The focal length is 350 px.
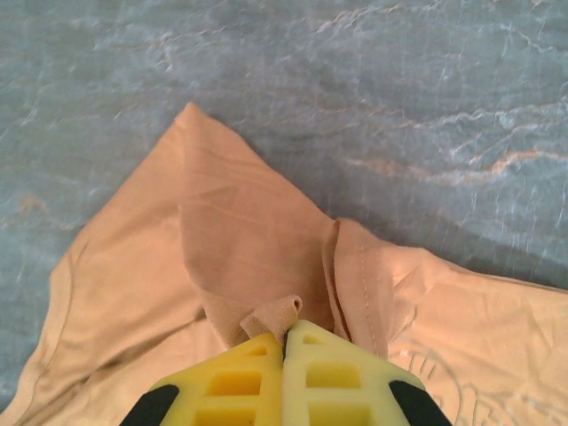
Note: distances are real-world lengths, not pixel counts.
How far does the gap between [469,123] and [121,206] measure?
0.757 ft

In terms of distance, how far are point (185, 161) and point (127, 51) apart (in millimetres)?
78

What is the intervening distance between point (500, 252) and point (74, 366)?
31.2 cm

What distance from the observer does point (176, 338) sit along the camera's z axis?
24.3cm

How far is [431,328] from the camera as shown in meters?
0.235

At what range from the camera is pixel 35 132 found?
0.754 feet

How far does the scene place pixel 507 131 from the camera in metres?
0.217

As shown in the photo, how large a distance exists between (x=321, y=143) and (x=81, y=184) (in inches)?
6.43

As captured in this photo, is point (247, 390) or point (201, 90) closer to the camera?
point (247, 390)

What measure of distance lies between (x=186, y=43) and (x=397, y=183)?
159 millimetres

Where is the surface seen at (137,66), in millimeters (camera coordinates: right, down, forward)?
(-90, -94, 220)

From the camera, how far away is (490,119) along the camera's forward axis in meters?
0.216

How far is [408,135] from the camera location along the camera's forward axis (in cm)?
22.0

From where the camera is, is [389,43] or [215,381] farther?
[389,43]

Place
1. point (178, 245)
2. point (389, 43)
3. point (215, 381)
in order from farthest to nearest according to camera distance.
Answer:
point (178, 245), point (389, 43), point (215, 381)

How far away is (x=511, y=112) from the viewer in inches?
8.45

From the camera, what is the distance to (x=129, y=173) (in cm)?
23.2

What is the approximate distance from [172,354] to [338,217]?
0.150 metres

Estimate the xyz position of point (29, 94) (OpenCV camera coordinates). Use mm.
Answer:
(-163, -78, 226)

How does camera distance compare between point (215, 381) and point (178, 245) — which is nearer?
point (215, 381)

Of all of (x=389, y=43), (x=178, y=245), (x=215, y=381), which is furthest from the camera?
(x=178, y=245)

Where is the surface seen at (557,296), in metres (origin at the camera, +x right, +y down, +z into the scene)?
(0.183, 0.055, 0.228)

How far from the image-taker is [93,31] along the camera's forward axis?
0.217 m
